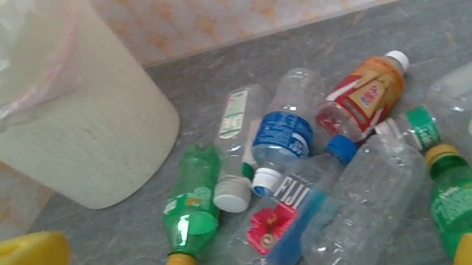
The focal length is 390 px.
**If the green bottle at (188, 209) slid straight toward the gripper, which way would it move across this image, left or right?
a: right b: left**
a

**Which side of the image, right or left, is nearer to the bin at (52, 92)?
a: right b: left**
b

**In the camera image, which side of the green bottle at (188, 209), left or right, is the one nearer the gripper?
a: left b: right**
b

